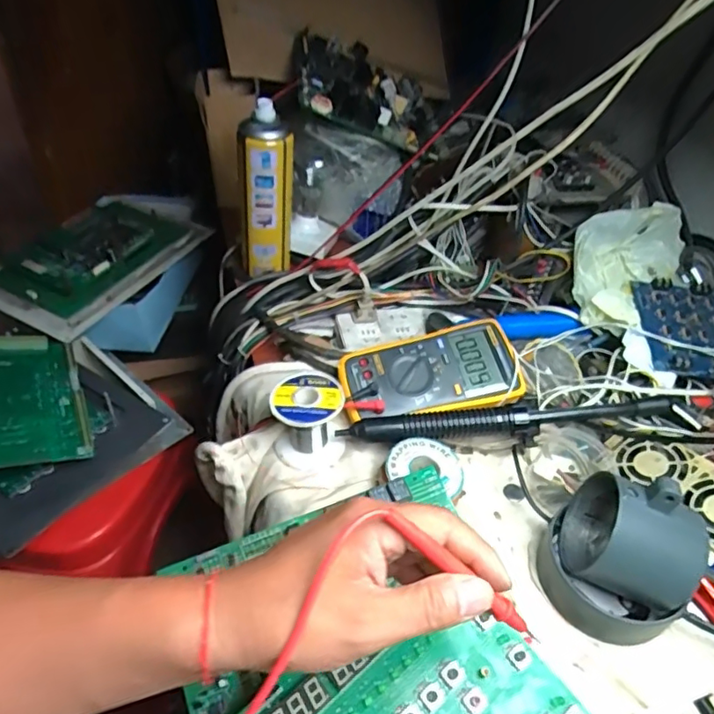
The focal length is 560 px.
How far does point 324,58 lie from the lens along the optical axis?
820mm

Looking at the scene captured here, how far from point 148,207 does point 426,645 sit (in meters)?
0.826

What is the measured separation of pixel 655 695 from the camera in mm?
400

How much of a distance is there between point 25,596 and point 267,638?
12.9cm

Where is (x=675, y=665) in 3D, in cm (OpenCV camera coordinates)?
(23.4, 22.6, 41.4)

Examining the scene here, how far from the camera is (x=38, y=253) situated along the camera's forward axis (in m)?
0.830

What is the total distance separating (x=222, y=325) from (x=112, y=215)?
0.365 metres

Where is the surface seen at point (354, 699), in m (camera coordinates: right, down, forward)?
(-0.001, 0.208, 0.342)

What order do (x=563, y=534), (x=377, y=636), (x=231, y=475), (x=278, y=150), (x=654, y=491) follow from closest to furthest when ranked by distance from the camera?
(x=377, y=636)
(x=654, y=491)
(x=563, y=534)
(x=231, y=475)
(x=278, y=150)

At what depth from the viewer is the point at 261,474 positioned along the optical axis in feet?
1.731

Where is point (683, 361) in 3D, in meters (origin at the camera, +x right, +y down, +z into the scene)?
(0.325, 0.005, 0.562)

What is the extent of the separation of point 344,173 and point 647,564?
0.599m

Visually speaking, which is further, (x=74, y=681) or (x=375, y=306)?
(x=375, y=306)

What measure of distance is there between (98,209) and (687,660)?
958mm

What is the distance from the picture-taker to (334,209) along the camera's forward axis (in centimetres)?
78.1

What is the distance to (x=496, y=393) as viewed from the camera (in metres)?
0.553

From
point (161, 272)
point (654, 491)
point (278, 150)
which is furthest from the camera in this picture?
point (161, 272)

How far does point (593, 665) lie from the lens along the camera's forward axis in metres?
0.414

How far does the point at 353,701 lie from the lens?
0.342 metres

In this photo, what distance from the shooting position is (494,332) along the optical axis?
579 mm

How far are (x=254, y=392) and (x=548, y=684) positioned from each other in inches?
14.58

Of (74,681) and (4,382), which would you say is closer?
(74,681)

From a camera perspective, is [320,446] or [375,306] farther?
[375,306]
